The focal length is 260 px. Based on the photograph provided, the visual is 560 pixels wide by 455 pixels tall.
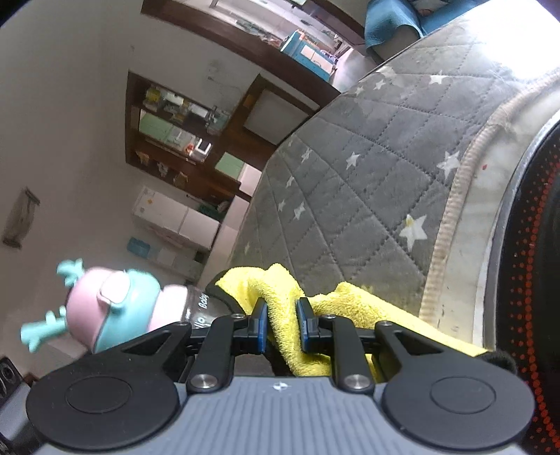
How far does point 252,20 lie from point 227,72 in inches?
78.12

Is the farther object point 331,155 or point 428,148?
point 331,155

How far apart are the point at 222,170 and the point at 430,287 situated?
3.61m

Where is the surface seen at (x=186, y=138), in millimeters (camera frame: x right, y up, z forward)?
(-1479, 1691, 3780)

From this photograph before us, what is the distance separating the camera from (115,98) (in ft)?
8.67

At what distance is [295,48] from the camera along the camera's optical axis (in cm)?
248.1

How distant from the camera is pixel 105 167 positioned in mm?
3750

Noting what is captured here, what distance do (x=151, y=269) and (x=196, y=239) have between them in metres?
0.97

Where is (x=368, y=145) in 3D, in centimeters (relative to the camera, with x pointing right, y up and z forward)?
(11.2, 12.4, 29.9)

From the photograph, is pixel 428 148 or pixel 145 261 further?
pixel 145 261

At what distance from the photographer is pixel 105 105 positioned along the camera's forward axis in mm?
2782

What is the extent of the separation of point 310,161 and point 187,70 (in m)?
2.58

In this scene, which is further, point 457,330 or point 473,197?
point 473,197

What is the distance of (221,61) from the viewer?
78.18 inches

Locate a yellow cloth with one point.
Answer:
(315, 308)

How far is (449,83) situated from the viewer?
7.85 inches

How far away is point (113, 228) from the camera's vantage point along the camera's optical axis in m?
3.77

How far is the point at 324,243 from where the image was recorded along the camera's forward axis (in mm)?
299
